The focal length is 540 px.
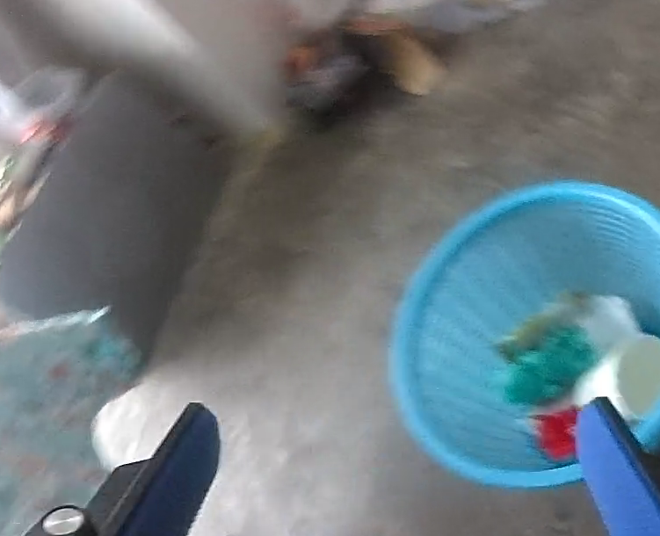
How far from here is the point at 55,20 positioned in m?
1.17

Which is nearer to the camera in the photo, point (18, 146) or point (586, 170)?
point (586, 170)

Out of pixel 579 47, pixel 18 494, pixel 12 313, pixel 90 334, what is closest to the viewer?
pixel 18 494

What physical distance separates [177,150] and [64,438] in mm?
865

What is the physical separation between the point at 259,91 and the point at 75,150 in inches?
17.62

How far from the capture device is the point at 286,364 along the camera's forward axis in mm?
864

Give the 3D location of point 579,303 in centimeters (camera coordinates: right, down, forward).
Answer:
(26.2, 3.8, 52.8)

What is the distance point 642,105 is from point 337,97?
60.0 centimetres

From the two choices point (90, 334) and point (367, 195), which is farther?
point (367, 195)

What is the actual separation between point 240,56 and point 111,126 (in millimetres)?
332

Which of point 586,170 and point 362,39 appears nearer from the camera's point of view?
point 586,170

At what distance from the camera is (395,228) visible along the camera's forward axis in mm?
856

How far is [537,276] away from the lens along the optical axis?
519 millimetres

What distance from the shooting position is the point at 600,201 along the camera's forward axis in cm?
39.9

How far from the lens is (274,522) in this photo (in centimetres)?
72.6

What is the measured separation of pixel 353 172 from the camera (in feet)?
3.27

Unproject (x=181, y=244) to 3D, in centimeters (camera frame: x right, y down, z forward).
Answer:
(-34.6, -5.4, 122.4)

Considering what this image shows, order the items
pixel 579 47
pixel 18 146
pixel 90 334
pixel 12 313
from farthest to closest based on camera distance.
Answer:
pixel 18 146 → pixel 12 313 → pixel 579 47 → pixel 90 334

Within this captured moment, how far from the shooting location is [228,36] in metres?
1.14

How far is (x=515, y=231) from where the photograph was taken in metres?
0.48

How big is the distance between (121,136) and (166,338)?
451 mm

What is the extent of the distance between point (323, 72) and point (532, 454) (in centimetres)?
82.7

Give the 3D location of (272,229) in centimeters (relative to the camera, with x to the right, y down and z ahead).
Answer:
(-11.4, -7.6, 107.5)
